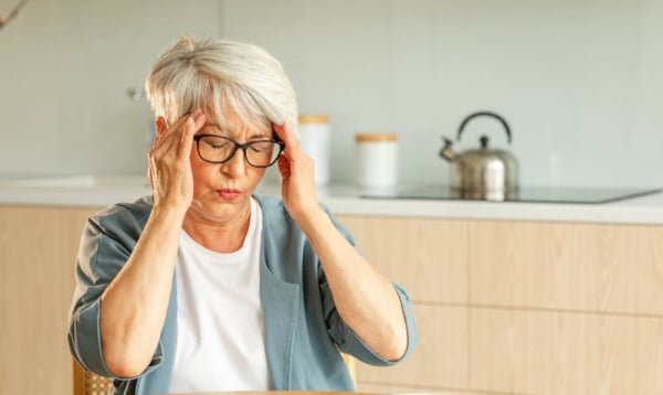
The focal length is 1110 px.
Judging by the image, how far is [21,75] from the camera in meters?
3.99

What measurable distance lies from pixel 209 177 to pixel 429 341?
1.35 meters

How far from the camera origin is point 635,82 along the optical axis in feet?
10.5

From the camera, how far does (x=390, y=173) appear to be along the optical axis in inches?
132

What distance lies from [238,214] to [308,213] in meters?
0.14

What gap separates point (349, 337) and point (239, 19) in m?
2.11

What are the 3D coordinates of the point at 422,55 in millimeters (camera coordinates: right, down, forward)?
(283, -441, 3459)

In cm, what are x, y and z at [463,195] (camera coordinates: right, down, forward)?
(36, 0, 303)

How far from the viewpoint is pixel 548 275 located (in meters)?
2.82

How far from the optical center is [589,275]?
2.79 m

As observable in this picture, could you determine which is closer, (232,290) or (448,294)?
(232,290)

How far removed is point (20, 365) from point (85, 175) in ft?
2.54

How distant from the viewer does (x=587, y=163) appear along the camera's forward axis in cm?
329

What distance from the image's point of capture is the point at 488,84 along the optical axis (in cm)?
338

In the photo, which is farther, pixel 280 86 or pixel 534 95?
pixel 534 95

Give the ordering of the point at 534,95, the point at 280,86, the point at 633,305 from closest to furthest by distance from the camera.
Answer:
the point at 280,86 → the point at 633,305 → the point at 534,95

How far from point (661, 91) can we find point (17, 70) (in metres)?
2.23

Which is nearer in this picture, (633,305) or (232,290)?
(232,290)

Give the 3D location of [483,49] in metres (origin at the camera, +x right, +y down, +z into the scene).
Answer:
(0.46, -0.45, 3.38)

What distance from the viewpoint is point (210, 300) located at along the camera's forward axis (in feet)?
5.90

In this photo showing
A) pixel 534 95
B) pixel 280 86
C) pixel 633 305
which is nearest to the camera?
pixel 280 86

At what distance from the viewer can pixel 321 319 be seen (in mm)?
1808

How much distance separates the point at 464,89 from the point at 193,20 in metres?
0.97
